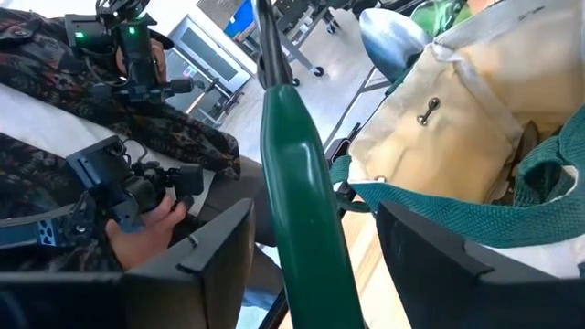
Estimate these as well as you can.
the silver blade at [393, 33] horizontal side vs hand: right
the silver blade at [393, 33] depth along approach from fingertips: 16.0 cm
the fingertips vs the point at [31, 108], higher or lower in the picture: lower
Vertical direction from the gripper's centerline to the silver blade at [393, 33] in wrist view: up
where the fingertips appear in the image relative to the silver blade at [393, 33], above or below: below
